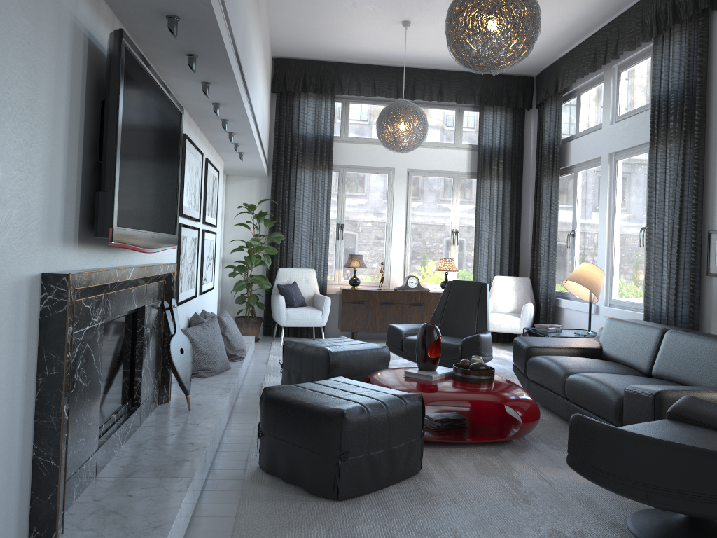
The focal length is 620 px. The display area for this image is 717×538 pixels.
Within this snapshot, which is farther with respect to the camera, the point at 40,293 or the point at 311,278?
the point at 311,278

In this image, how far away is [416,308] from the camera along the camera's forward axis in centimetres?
711

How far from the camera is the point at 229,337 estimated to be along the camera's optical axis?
474 cm

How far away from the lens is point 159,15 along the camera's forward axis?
237 cm

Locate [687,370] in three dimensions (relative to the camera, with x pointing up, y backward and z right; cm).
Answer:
(-72, -354, 188)

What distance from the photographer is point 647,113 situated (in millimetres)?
5375

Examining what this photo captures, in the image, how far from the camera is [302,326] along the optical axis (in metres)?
6.69

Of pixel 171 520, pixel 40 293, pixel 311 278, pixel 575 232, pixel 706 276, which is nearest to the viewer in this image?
pixel 40 293

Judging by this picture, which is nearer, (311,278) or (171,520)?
(171,520)

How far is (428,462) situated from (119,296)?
5.44 feet

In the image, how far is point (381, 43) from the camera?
672 cm

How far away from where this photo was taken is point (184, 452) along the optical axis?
102 inches

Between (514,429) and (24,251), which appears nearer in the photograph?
(24,251)

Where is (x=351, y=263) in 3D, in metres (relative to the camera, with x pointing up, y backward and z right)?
(-0.22, -7.08, -0.08)

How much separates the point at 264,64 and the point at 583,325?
4.10m

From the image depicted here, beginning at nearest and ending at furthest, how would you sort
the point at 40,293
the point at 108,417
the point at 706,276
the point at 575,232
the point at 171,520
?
the point at 40,293 → the point at 171,520 → the point at 108,417 → the point at 706,276 → the point at 575,232

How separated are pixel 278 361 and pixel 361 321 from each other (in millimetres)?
1646

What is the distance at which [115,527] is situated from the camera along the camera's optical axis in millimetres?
1875

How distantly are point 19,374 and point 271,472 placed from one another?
4.54ft

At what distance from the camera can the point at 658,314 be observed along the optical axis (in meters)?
4.90

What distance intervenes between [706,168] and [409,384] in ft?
9.41

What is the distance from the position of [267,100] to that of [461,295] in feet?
10.0

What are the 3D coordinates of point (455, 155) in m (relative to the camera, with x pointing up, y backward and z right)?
(1.09, -7.68, 1.20)
